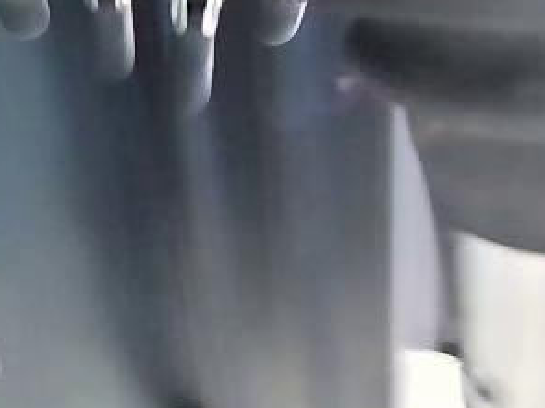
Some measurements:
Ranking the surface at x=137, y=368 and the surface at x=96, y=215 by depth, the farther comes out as the surface at x=137, y=368.
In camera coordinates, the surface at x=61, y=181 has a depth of 457 mm.
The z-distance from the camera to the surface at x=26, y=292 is 454 mm.
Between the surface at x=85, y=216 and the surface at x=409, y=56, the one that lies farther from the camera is the surface at x=85, y=216.
